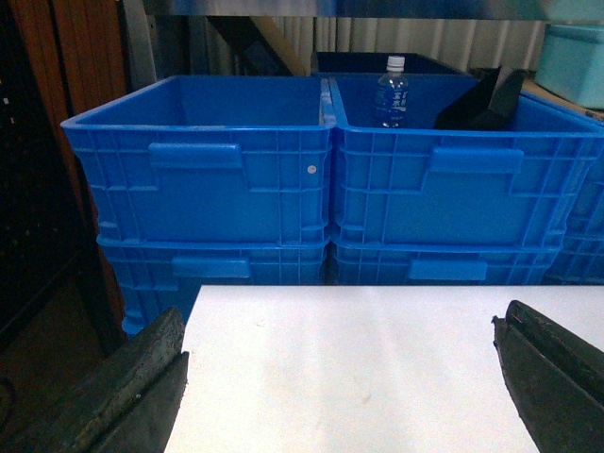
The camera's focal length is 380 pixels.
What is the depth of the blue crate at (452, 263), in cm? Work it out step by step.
True size: about 30.3 cm
Endpoints: (330, 263), (551, 263)
Size in pixels = 551 - 330 = 221 px
Depth = focal length * true size / size in pixels = 380 * 30.3 / 221 = 52.1 cm
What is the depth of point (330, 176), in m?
0.49
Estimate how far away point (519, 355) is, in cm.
9.3
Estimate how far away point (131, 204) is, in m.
0.47
